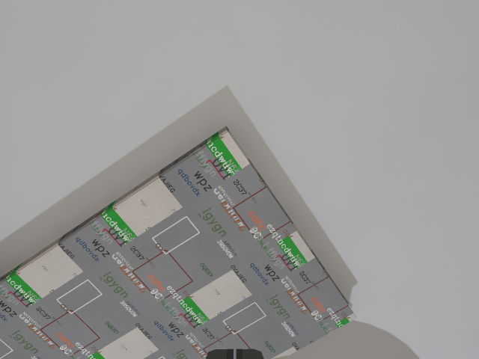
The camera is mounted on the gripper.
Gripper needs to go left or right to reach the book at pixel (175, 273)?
left
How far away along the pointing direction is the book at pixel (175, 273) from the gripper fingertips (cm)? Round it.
approx. 10 cm
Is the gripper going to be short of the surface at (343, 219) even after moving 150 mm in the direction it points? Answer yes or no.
no
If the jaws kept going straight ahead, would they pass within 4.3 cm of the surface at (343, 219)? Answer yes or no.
no
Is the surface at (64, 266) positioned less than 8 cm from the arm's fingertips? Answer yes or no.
no
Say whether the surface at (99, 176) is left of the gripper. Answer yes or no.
yes
